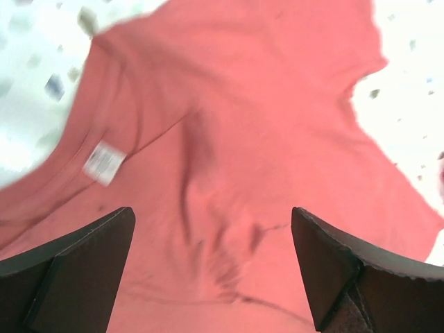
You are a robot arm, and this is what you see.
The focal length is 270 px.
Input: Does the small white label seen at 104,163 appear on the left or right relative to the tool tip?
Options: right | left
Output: left
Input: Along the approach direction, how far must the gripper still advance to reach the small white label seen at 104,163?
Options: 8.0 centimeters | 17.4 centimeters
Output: 8.0 centimeters
